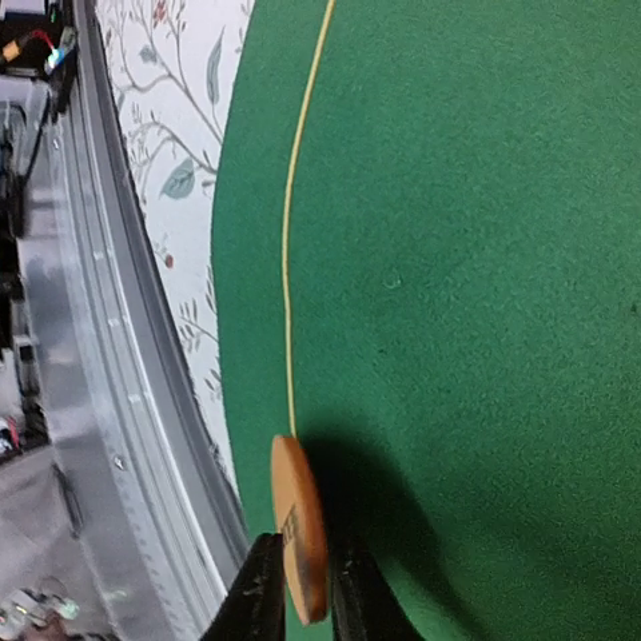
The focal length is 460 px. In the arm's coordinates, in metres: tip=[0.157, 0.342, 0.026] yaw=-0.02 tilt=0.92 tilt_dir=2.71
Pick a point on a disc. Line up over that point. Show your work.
Disc: pixel (294, 488)
Going straight down, the gripper lands at: (307, 550)
Offset right in the image ≈ -0.002 m
Offset up in the image ≈ 0.015 m
Image right, in the arm's axes = (cos(yaw), sin(yaw)) = (cos(-0.02), sin(-0.02)) = (1.000, -0.020)
Image up, in the arm's axes = (-sin(yaw), cos(yaw)) = (0.020, 1.000)
Move = offset right × image right + offset up × image up = -0.002 × (1.000, -0.020) + 0.015 × (0.020, 1.000) = (-0.002, 0.015) m
Target = tip + move = (0.157, 0.342) + (-0.002, 0.015) = (0.155, 0.357) m
Distance to move = √((-0.002)² + 0.015²) = 0.015 m
Lined up already (within 0.02 m)? 0.015 < 0.02, so yes
